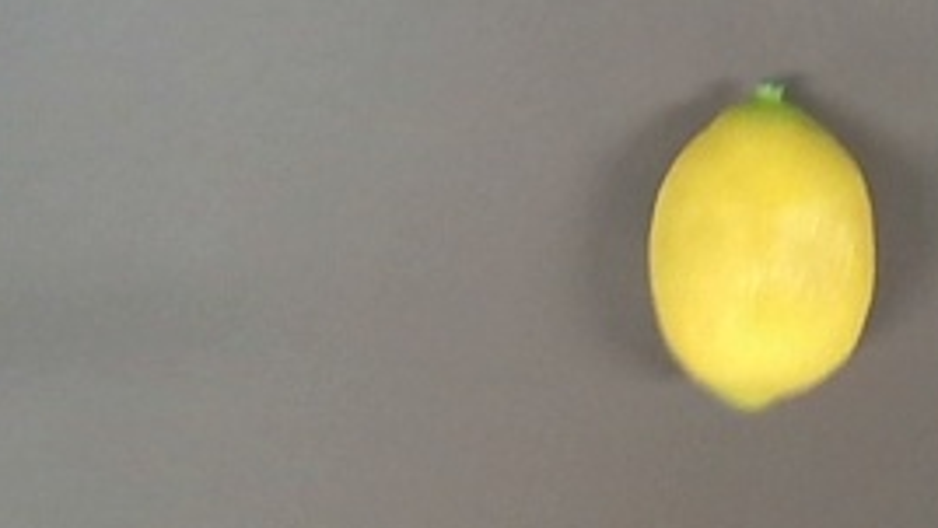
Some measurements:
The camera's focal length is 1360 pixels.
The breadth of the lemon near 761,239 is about 7.3 centimeters.
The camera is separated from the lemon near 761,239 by 36.4 centimeters.
